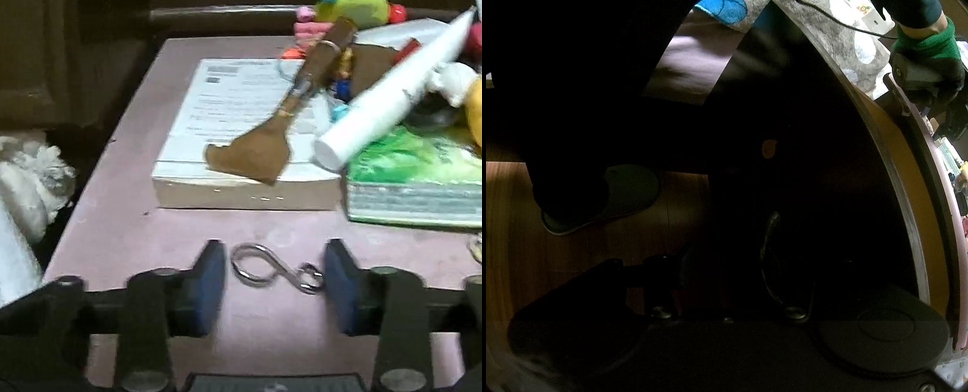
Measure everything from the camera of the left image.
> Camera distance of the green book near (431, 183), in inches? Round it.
Approximately 7 inches
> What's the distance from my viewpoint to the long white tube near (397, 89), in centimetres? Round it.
Approximately 19 centimetres
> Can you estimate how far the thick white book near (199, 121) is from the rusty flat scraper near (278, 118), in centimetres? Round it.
Approximately 4 centimetres
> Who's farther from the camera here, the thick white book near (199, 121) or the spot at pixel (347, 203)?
The thick white book near (199, 121)
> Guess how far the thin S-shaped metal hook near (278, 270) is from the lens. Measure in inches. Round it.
Approximately 7 inches
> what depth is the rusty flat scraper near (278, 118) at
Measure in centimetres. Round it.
Approximately 21 centimetres
